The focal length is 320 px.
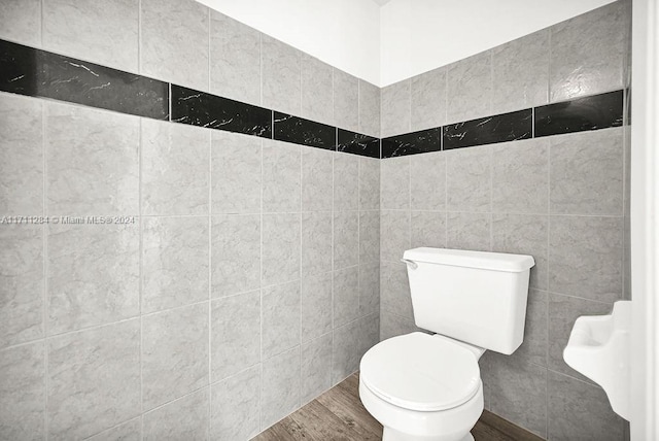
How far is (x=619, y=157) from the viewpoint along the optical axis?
122 centimetres

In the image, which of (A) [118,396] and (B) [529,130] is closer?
(A) [118,396]

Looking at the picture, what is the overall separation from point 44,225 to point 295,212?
0.92m

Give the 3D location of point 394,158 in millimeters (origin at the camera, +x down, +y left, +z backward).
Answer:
(-385, -405, -1956)

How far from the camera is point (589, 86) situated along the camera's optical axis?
1288 mm

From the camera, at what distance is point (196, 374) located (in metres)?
1.24

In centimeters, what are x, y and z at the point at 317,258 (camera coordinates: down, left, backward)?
(20, 6, -168)

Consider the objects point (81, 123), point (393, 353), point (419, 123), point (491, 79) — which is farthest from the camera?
point (419, 123)

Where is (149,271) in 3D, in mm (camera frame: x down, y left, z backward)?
(181, 638, -1122)

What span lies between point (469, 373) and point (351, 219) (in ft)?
3.23

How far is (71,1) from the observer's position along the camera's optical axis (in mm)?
958

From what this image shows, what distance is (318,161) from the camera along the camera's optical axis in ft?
5.48

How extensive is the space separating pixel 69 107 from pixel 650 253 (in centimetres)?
136

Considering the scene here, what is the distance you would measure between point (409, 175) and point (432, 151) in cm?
19

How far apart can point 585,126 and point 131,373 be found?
1.97 m

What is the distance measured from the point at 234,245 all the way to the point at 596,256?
58.6 inches

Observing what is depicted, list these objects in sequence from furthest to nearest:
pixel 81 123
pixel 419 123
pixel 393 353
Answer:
1. pixel 419 123
2. pixel 393 353
3. pixel 81 123

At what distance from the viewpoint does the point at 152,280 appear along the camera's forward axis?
44.4 inches

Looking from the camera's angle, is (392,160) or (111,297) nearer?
(111,297)

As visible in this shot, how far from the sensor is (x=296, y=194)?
156 centimetres

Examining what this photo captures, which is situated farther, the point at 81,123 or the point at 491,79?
the point at 491,79

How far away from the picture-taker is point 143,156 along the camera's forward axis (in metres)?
1.10

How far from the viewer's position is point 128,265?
1076mm
